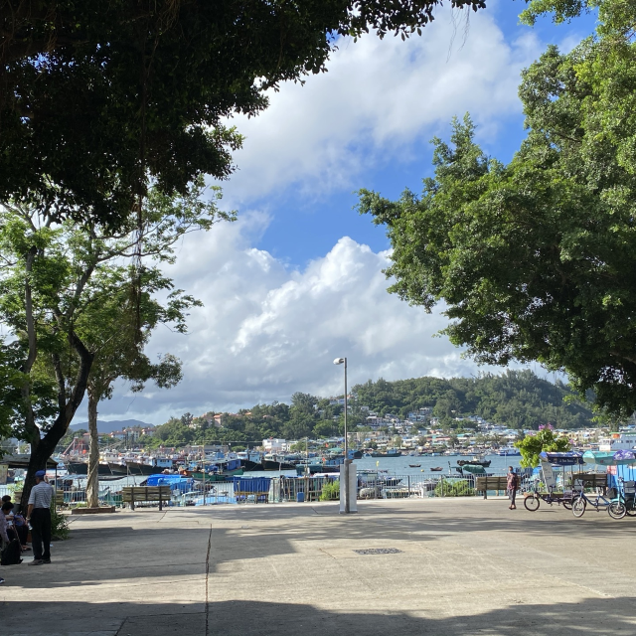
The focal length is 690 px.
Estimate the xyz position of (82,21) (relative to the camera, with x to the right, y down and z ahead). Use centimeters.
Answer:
(-230, -290, 671)

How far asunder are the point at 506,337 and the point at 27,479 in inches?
581

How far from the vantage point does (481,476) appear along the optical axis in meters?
29.0

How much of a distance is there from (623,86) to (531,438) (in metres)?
17.6

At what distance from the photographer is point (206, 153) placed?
995 centimetres

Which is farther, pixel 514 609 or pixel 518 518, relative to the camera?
pixel 518 518

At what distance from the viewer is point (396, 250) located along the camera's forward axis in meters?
21.9

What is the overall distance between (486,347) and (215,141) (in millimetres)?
12632

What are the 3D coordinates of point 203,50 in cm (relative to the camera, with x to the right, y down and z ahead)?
(-115, -269, 691)

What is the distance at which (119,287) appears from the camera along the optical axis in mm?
24828

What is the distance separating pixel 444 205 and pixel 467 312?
3.05 metres

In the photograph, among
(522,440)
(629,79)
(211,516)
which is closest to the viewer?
(629,79)

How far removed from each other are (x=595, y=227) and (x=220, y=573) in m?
11.6

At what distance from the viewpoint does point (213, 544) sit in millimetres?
14734

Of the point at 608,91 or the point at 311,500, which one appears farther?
the point at 311,500

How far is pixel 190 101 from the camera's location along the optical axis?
747 cm

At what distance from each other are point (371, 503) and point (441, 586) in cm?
1832

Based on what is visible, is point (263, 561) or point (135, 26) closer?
point (135, 26)

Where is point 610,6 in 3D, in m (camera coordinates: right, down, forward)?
(6.33, -6.74, 14.86)

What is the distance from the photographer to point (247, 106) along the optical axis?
9492 mm

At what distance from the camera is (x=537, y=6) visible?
17234 millimetres

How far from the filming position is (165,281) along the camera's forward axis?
25.6m

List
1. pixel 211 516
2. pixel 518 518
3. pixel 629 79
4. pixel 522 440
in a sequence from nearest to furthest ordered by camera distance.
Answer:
pixel 629 79 → pixel 518 518 → pixel 211 516 → pixel 522 440
